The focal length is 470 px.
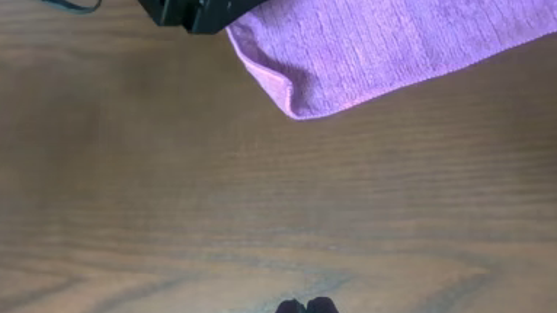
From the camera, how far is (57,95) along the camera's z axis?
0.401 meters

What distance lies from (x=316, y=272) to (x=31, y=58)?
31.3 centimetres

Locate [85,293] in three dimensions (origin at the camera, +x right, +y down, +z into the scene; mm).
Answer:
(-138, 98, 342)

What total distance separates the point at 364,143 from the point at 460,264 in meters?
0.095

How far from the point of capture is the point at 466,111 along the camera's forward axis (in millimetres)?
293

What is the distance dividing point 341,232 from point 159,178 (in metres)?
0.140

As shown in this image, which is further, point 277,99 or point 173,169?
point 173,169

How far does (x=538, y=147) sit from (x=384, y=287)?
0.124 meters

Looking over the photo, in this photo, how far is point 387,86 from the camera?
308 millimetres

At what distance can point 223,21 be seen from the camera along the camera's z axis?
0.283 m

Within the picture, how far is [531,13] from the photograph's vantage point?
0.956 feet

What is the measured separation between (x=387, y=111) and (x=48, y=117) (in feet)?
0.905

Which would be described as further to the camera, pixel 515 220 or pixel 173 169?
pixel 173 169

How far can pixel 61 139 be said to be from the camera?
38.7 cm

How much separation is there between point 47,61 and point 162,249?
205mm

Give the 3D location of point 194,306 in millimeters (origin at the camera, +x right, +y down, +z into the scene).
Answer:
(-55, 99, 314)

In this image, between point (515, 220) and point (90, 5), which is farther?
point (90, 5)

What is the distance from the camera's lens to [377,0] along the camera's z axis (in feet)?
1.070

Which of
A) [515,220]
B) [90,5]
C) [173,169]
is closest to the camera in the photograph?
[515,220]

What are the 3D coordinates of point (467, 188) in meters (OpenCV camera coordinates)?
(0.115, 0.019, 0.280)

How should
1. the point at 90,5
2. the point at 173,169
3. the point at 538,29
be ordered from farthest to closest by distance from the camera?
the point at 90,5 > the point at 173,169 > the point at 538,29

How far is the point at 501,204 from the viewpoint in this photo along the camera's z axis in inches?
10.71

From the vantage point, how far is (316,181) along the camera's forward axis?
31.1 cm
